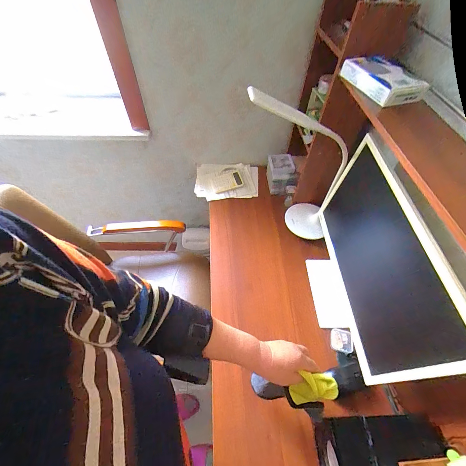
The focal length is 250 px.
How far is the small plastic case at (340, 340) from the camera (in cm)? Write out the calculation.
Opposite edges: (342, 329), (342, 353)
Physical size ≈ 6.6 cm
Size in the image = 353 - 329 = 24 px
Distance from the camera = focal length × physical size / size in the image = 250 × 6.6 / 24 = 68.8 cm
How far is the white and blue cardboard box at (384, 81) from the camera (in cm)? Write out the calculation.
Opposite edges: (346, 58), (418, 101)
Physical size ≈ 17.3 cm
Size in the image = √((418 - 346)² + (101 - 58)²) = 84 px
Distance from the camera = focal length × physical size / size in the image = 250 × 17.3 / 84 = 51.5 cm
